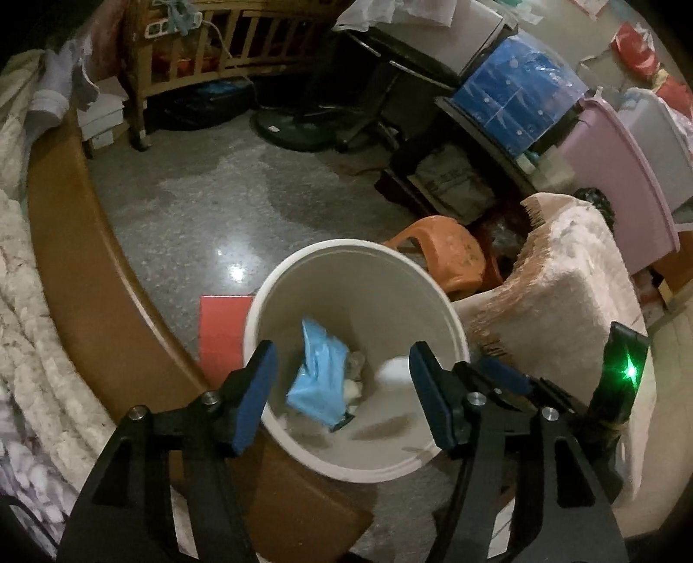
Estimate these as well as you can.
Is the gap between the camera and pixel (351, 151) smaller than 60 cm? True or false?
False.
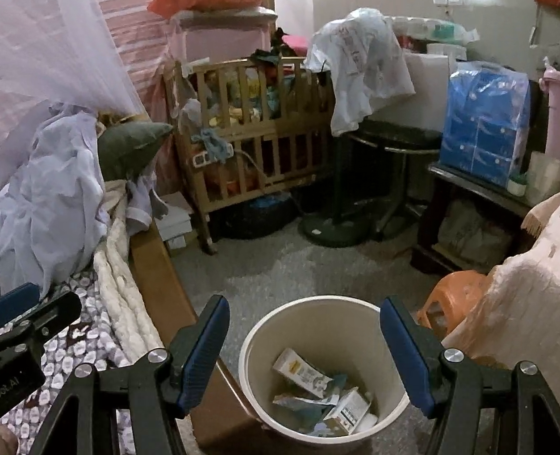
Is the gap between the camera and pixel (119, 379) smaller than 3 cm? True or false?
False.
